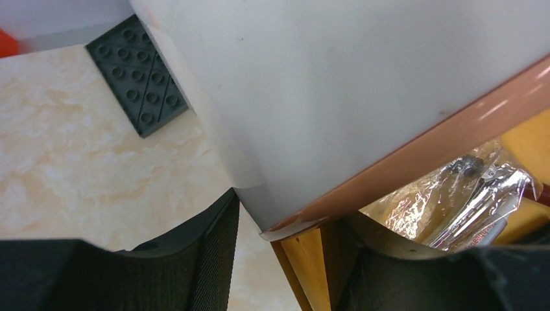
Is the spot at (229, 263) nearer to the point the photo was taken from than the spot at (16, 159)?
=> yes
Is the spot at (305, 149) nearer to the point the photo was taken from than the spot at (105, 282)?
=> no
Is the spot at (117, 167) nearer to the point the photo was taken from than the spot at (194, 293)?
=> no
